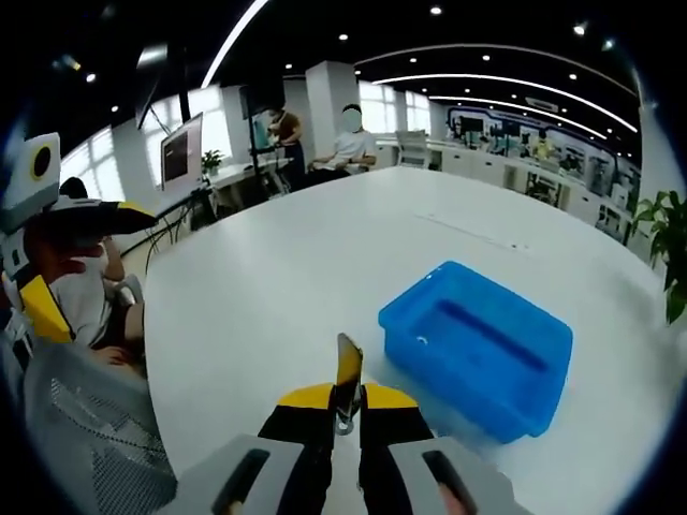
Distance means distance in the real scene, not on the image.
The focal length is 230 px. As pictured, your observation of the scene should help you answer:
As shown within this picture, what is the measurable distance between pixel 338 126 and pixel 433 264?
11.397 ft

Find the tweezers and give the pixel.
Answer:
(348, 370)

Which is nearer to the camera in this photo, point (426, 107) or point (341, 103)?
point (341, 103)

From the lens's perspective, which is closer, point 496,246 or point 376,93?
point 496,246

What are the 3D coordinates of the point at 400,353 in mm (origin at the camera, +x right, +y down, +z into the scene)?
(48, 71, 188)

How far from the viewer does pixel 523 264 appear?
30.5 centimetres

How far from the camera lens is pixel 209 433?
0.459ft

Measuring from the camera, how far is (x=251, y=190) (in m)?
2.23

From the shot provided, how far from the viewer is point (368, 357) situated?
210 millimetres

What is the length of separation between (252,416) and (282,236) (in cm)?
35.5

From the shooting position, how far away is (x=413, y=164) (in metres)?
2.44

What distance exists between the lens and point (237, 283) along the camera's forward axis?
0.33m

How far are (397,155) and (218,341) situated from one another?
113.98 inches

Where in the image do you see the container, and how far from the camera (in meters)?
[478,342], 0.200 meters

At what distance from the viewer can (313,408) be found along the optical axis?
0.250 feet

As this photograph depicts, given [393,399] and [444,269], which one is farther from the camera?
[444,269]

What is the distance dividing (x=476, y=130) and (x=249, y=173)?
13.960 feet

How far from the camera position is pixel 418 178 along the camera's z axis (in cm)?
79.3

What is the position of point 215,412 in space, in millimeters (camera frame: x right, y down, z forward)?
(-125, 133, 160)
